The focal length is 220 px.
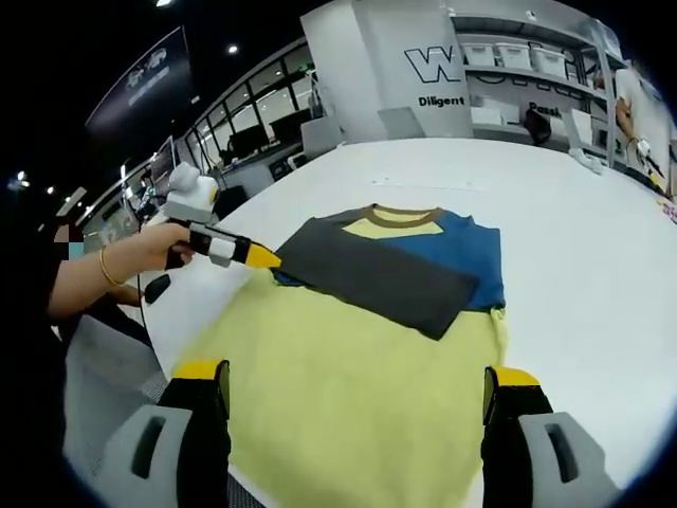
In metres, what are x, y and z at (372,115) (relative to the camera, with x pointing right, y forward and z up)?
(0.250, 2.109, 1.685)

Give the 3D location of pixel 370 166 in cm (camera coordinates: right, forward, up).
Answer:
(6.4, 66.2, 31.3)

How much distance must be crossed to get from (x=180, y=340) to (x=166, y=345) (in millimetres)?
41

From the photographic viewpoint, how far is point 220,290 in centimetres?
34.3

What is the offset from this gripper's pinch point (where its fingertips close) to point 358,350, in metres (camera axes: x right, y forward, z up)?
(-0.004, 0.076, -0.028)

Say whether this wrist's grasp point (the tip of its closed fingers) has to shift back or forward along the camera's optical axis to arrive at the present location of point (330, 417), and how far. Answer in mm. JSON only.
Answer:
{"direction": "forward", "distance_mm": 29}

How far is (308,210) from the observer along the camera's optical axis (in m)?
0.502

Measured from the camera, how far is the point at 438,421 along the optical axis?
132 millimetres

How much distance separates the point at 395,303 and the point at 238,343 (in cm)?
19.7

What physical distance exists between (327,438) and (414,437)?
0.070m

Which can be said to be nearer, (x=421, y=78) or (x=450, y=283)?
(x=450, y=283)

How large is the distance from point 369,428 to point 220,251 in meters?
0.235

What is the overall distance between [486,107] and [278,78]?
3.378 meters

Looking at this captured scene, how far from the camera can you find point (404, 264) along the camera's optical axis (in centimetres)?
27.5

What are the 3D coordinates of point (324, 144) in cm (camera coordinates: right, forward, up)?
(-28.3, 212.4, 128.5)

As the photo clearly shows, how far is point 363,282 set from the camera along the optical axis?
0.887 ft

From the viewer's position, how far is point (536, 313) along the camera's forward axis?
170mm

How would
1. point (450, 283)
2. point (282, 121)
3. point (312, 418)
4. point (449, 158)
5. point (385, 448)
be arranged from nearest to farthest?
point (385, 448) < point (312, 418) < point (450, 283) < point (449, 158) < point (282, 121)

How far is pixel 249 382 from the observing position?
19.6 cm

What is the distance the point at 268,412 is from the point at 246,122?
16.526ft

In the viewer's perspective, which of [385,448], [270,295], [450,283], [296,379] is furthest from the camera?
[270,295]

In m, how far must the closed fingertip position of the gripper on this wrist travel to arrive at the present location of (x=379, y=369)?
0.069

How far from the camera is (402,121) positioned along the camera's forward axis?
1.717 m

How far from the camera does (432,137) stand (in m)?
2.163

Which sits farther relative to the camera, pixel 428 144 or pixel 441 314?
pixel 428 144

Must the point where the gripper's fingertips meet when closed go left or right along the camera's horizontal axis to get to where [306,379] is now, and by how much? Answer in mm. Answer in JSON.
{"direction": "left", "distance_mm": 54}

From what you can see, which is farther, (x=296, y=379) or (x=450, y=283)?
(x=450, y=283)
